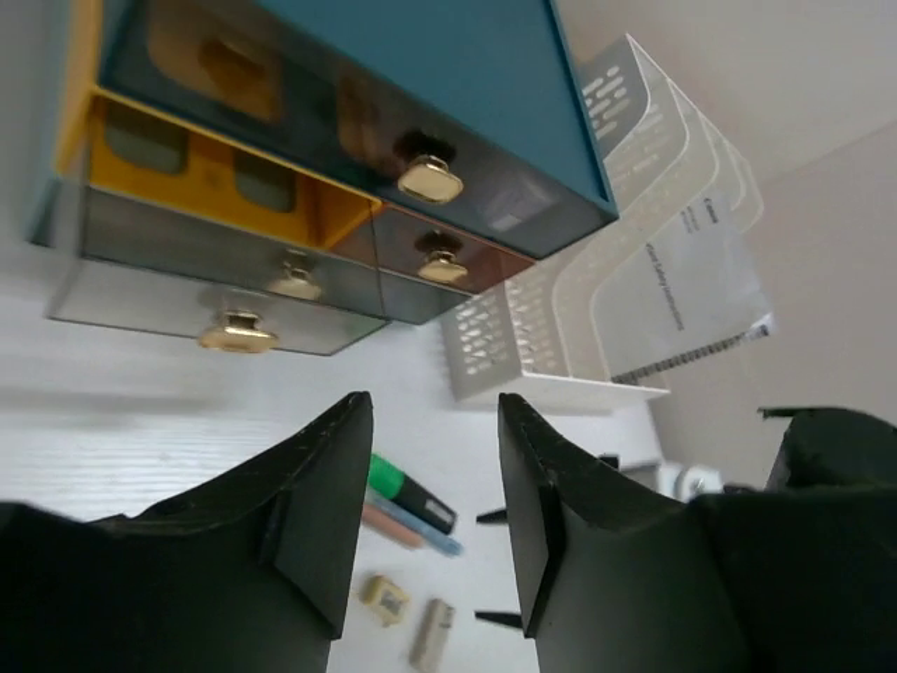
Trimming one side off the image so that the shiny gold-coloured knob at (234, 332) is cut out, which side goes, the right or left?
left

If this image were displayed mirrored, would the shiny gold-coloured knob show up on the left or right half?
right

